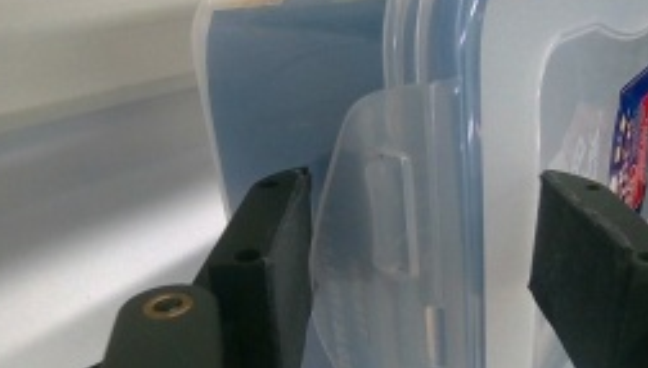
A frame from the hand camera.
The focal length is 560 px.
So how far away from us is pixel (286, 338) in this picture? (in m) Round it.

It's roughly 0.09 m from the lens.

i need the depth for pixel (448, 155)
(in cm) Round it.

Somewhere near 10 cm.

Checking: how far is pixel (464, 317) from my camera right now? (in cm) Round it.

Looks like 10 cm.

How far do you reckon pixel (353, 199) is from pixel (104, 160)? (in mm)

It's about 127 mm.

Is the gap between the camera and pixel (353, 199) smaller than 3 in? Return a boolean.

false

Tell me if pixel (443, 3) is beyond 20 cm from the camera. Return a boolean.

false

